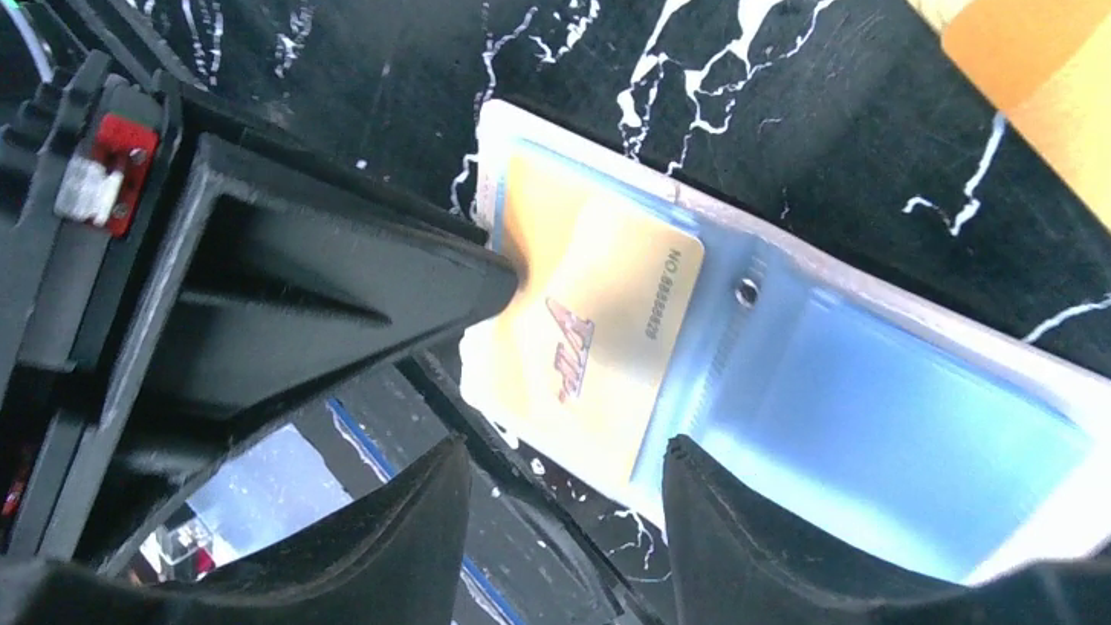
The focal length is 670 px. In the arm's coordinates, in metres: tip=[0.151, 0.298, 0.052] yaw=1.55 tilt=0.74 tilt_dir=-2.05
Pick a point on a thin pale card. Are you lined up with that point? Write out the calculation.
Thin pale card: pixel (564, 361)
Spot straight below the gripper: (639, 383)
Offset right in the picture ≈ -0.024 m
Offset up in the picture ≈ -0.002 m
Picture right, in the arm's axes = (cos(yaw), sin(yaw)) = (cos(1.55), sin(1.55)) = (0.021, 1.000)
Picture up, in the arm's axes = (-sin(yaw), cos(yaw)) = (-1.000, 0.021)
Move = offset right × picture right + offset up × picture up = -0.024 × (0.021, 1.000) + (-0.002) × (-1.000, 0.021) = (0.001, -0.024) m
Target = tip + move = (0.151, 0.298) + (0.001, -0.024) = (0.152, 0.274) m
Length of the move = √(0.001² + (-0.024)²) = 0.024 m
Lined up (within 0.02 m)? 0.024 ≥ 0.02, so no
